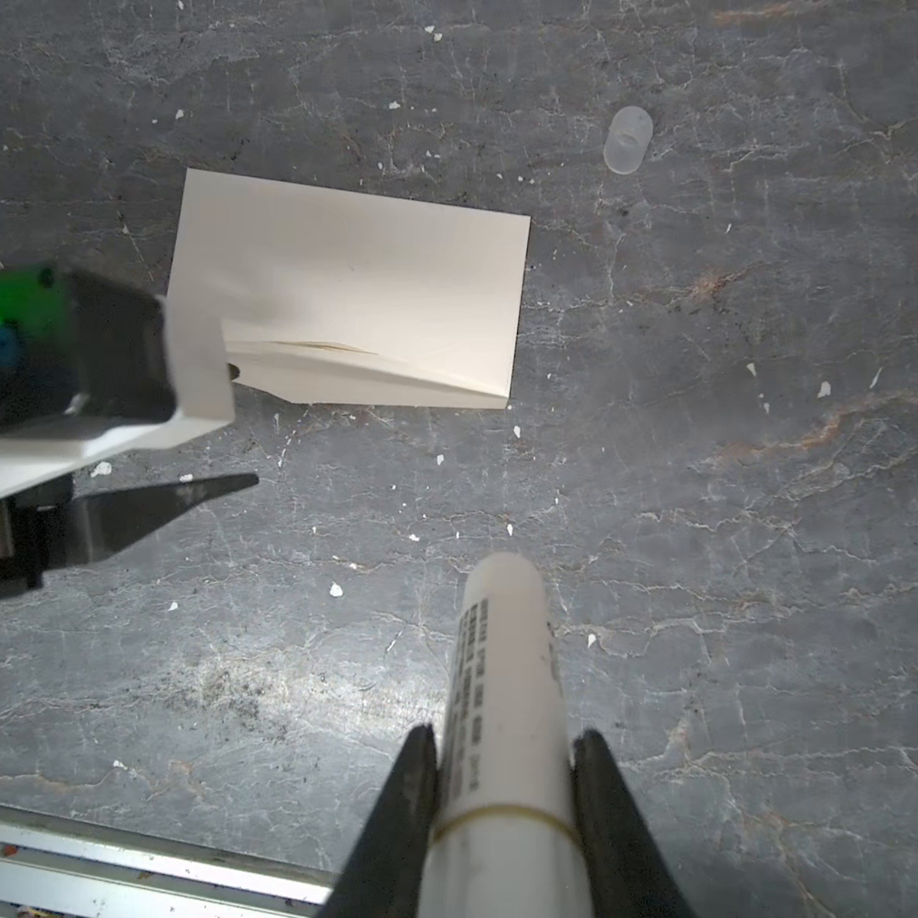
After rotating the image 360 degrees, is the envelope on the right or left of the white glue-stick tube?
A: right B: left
B
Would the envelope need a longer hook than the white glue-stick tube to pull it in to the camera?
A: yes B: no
A
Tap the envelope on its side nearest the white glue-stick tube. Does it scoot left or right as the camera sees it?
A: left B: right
A
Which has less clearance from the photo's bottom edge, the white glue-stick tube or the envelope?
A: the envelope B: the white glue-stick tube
B
